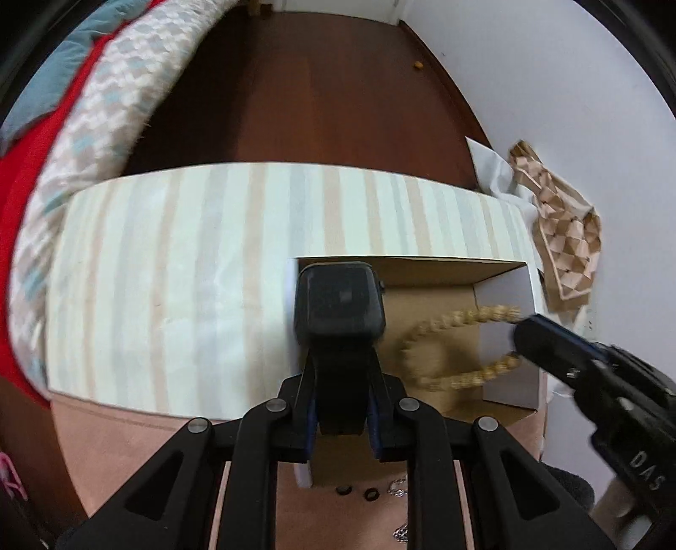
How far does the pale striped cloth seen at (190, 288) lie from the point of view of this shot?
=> roughly 174mm
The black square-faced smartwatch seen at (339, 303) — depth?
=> roughly 88mm
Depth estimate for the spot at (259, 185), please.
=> roughly 202mm
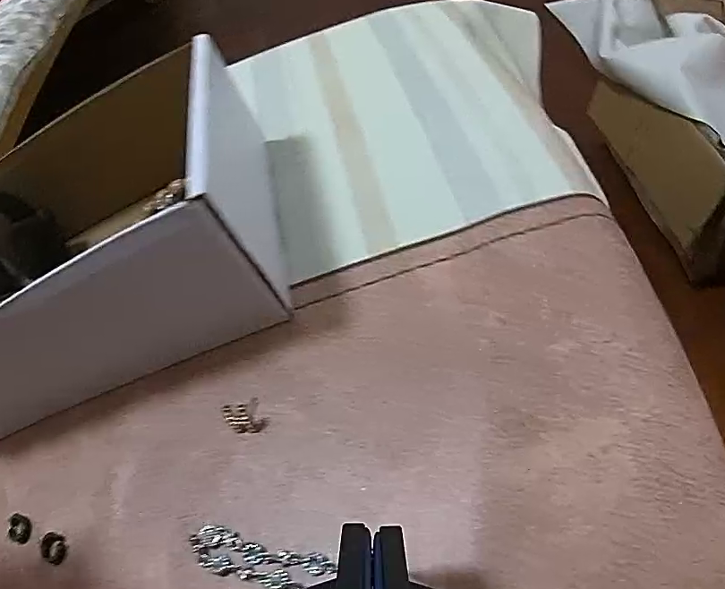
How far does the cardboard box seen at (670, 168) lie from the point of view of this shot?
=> roughly 562mm
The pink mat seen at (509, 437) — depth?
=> roughly 160mm
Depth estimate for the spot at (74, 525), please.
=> roughly 186mm
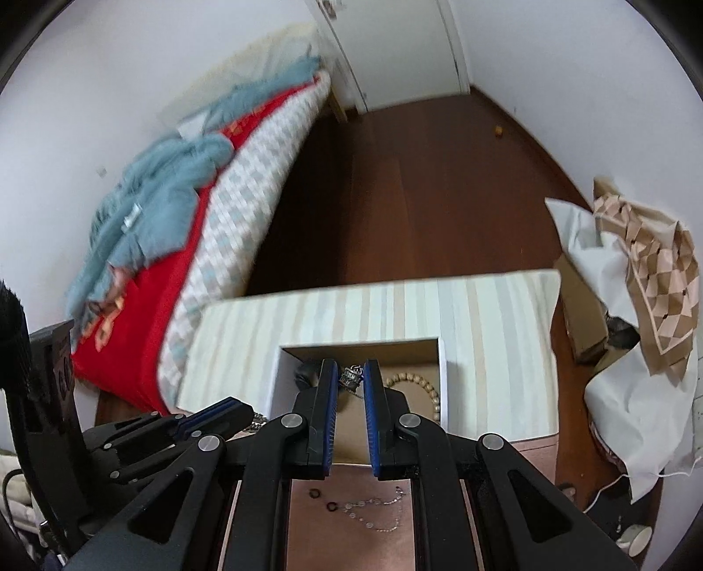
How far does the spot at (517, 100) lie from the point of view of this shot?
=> roughly 921mm
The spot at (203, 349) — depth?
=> roughly 434mm
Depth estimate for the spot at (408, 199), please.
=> roughly 1090mm
